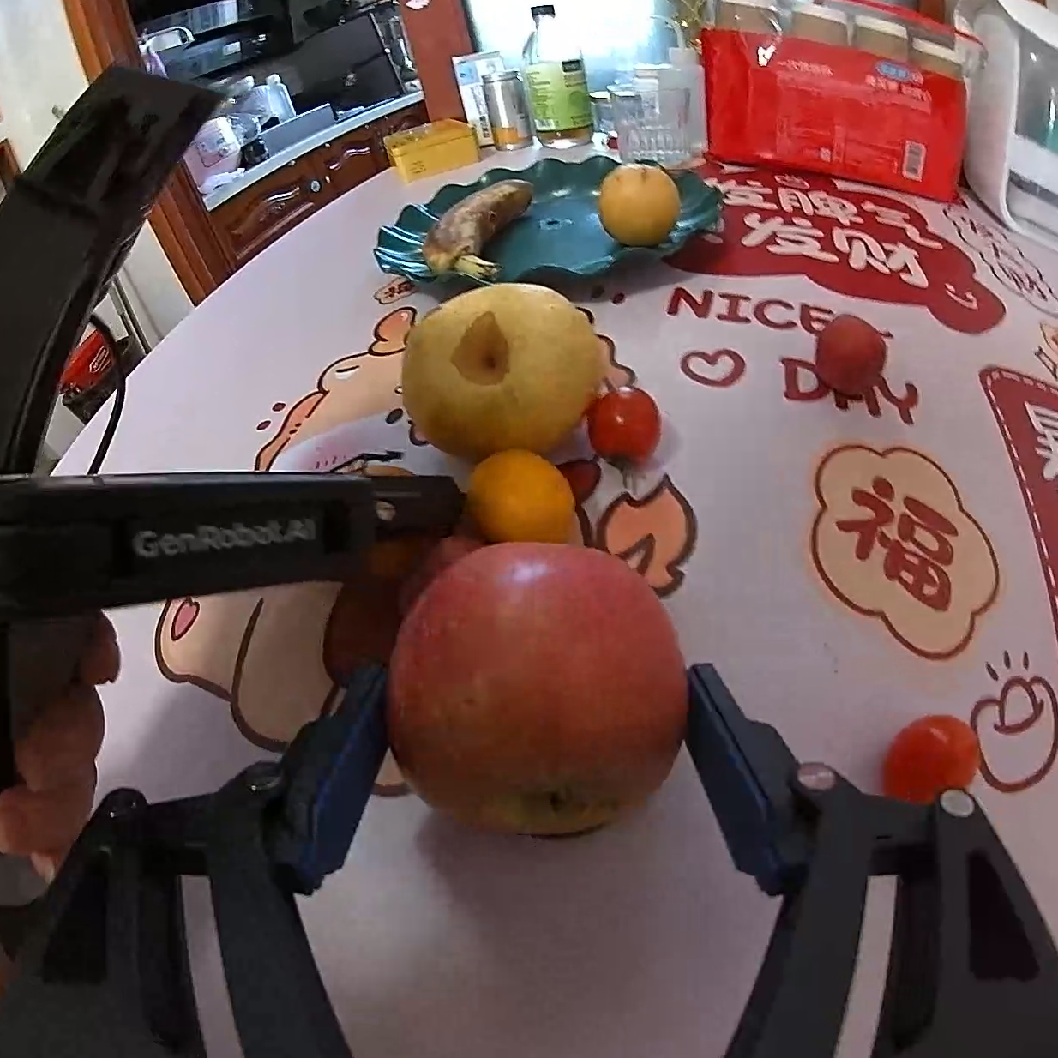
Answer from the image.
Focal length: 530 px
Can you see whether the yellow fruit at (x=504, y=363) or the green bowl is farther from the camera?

green bowl

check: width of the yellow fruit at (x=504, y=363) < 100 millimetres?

yes

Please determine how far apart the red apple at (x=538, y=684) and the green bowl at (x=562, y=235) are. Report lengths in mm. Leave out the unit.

319

